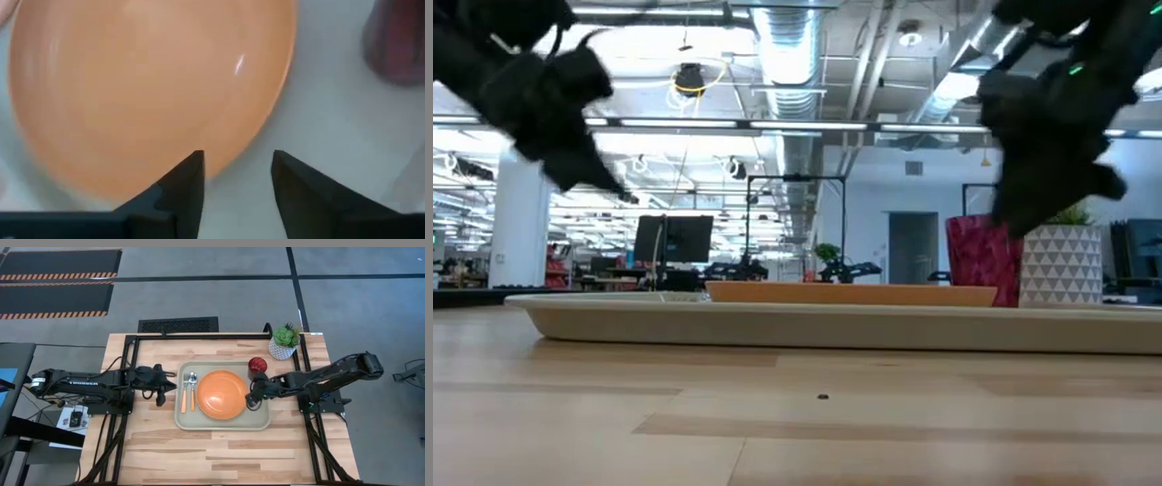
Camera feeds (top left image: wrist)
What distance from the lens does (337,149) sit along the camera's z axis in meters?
0.17

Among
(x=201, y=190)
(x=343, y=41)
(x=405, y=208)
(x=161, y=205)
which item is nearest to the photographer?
(x=161, y=205)

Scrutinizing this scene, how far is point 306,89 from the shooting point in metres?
0.18

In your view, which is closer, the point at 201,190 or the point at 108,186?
the point at 201,190

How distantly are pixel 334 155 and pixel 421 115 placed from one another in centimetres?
5.9

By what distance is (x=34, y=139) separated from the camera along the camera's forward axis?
0.731ft

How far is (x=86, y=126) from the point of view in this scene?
9.01 inches

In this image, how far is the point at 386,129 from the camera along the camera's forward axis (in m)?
0.17

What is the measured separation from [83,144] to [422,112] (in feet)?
0.84

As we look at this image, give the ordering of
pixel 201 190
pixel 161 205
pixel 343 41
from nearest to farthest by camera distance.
pixel 161 205
pixel 201 190
pixel 343 41

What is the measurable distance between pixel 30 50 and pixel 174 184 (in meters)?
0.25

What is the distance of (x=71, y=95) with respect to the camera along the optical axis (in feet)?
0.78

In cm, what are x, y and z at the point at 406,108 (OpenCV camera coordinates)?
(12.7, -0.7, 16.6)

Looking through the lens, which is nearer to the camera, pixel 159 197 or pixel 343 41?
pixel 159 197

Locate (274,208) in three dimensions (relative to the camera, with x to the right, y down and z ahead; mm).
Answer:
(44, 64, 183)

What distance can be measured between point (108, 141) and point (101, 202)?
5.4 centimetres

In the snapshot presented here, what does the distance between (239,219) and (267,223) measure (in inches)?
0.76

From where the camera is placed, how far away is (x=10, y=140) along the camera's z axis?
25.2 centimetres

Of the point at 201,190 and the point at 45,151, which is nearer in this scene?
the point at 201,190

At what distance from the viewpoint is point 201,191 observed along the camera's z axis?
0.291 feet

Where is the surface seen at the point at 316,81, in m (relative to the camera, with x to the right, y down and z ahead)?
(0.075, -0.027, 0.184)

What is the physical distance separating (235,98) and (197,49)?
5.3 centimetres

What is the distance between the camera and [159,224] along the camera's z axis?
0.149ft
